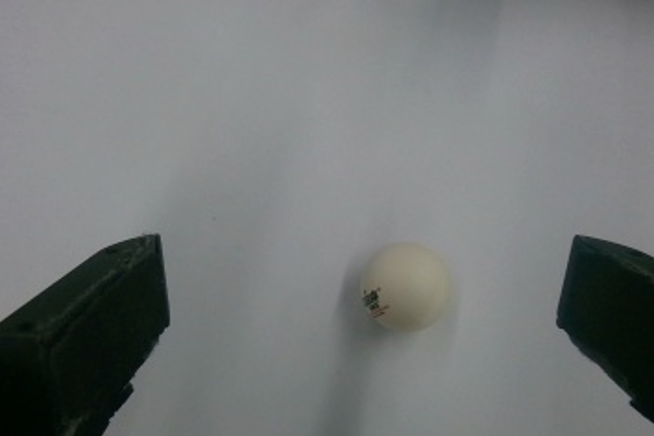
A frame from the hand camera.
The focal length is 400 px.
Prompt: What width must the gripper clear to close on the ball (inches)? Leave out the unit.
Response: 1.5

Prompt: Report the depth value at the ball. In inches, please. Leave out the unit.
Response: 6.6

